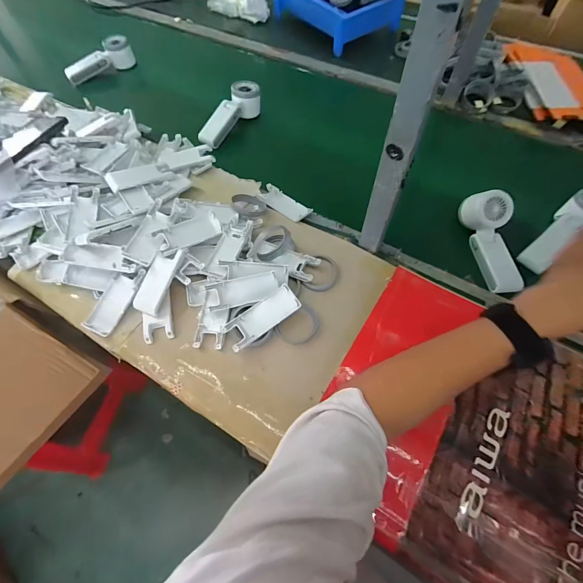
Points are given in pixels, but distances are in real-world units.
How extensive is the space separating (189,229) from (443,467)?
44.7 centimetres

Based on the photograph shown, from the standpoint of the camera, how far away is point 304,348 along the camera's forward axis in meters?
0.421

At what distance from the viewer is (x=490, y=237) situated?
0.486 meters

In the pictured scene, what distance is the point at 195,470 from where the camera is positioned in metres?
1.007

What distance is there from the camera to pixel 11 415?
17.41 inches

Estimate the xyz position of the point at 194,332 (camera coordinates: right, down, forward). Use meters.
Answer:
(-0.134, 0.057, 0.430)

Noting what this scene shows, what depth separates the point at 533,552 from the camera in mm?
316

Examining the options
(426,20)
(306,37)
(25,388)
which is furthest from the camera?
(306,37)

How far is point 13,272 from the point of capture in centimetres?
48.8

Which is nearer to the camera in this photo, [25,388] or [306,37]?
[25,388]

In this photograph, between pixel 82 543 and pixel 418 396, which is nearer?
pixel 418 396

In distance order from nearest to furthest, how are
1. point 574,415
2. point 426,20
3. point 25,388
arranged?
point 426,20, point 574,415, point 25,388

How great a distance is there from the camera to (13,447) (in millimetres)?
453

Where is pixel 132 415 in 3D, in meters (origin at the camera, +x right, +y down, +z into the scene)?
(-0.517, 0.401, 1.007)

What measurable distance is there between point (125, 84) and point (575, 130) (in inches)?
39.68

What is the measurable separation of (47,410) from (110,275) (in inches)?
9.36

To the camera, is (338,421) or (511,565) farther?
(511,565)

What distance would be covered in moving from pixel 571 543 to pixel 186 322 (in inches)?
19.69

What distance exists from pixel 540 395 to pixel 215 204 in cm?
53.1

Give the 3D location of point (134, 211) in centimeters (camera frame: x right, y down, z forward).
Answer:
(-24.0, -12.1, 47.3)

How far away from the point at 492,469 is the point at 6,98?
110.0cm

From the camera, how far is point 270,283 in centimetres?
43.0

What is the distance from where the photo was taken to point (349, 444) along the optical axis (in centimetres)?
24.9
